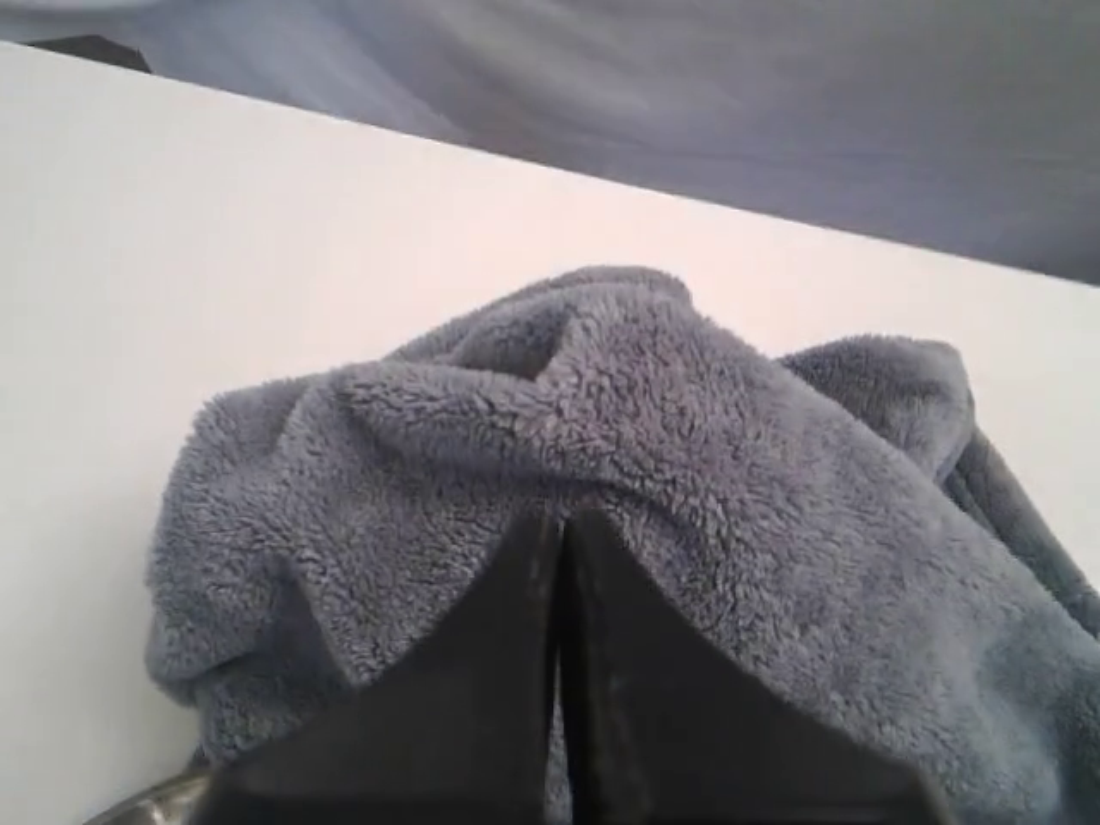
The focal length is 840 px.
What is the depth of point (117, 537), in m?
0.34
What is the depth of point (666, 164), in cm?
104.6
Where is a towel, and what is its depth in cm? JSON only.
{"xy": [818, 502], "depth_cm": 19.0}
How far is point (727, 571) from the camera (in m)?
0.18
